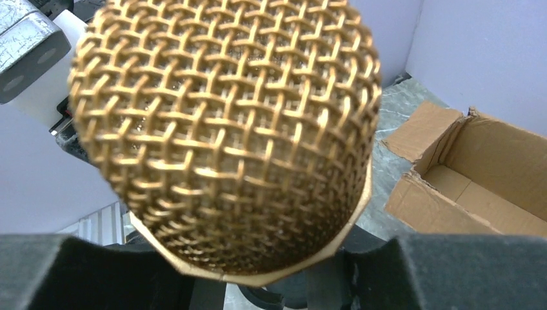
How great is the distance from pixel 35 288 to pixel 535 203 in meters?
0.557

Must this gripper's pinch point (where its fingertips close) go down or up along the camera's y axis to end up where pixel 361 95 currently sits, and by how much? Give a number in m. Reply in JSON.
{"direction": "up", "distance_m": 0.031}

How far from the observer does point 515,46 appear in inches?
16.47

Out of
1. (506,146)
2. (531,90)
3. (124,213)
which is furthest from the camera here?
(124,213)

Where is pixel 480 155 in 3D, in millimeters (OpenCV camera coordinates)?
(311, 2, 428)

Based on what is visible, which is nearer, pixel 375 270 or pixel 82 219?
pixel 375 270

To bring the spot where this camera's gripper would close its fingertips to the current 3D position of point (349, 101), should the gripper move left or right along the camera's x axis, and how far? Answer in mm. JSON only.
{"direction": "right", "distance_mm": 20}

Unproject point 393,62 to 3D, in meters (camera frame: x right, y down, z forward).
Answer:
(0.263, -0.208, 0.640)

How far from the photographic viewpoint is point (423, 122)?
0.414 m

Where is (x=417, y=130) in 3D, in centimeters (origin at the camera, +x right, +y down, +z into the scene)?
(20.2, -3.3, 40.5)

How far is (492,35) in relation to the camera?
444 mm

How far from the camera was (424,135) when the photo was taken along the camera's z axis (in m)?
0.391

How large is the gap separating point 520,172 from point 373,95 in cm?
47.0

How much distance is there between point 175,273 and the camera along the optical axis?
0.064 metres

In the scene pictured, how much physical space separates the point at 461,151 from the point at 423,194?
0.160 meters

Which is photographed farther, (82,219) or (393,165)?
(82,219)

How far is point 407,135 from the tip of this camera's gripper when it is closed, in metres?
0.324

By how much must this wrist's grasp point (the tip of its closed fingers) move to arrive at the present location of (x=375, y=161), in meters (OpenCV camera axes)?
(0.189, -0.003, 0.382)

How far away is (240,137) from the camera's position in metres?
0.051

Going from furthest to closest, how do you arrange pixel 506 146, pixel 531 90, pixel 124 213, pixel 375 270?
1. pixel 124 213
2. pixel 531 90
3. pixel 506 146
4. pixel 375 270

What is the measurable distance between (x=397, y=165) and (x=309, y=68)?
0.513 metres

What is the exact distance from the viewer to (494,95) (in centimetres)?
48.1

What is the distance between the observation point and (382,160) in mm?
531

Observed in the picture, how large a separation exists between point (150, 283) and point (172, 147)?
0.027 metres

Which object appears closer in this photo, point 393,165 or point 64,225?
point 393,165

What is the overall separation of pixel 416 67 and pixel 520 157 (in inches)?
12.80

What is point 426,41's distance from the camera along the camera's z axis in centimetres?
58.0
